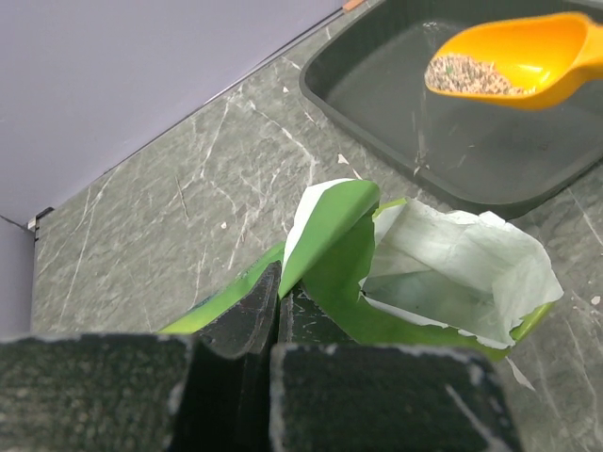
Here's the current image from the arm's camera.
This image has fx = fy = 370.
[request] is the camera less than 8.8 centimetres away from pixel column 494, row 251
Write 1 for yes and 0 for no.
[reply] 0
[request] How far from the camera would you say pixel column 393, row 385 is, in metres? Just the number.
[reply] 0.032
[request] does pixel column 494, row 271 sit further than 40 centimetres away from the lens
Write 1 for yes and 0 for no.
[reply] 0
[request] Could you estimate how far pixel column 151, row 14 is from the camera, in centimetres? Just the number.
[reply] 56.1
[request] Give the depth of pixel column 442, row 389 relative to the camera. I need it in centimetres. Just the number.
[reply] 3.2
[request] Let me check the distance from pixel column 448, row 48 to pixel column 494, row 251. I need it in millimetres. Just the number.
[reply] 196
